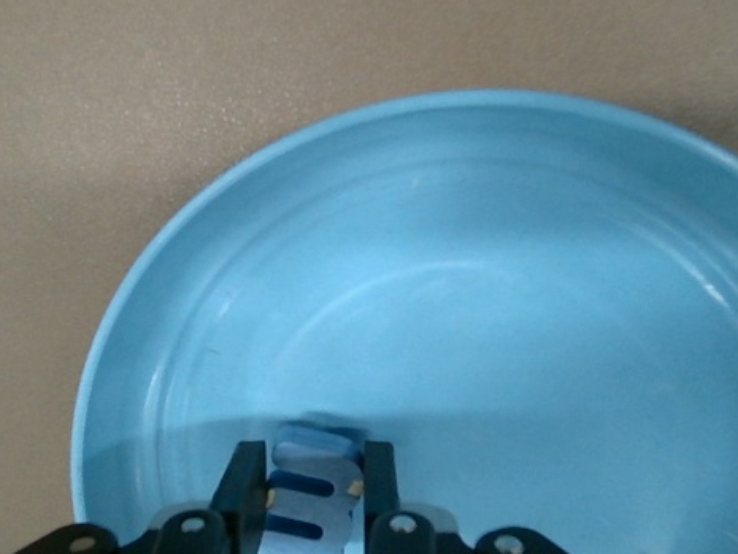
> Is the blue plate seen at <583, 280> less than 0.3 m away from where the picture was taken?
yes
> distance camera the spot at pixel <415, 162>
0.144 m
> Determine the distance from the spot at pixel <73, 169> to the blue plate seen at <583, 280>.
0.138 m
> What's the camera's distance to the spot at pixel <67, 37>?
0.158 m
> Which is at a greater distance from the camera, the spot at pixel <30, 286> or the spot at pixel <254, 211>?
the spot at pixel <30, 286>
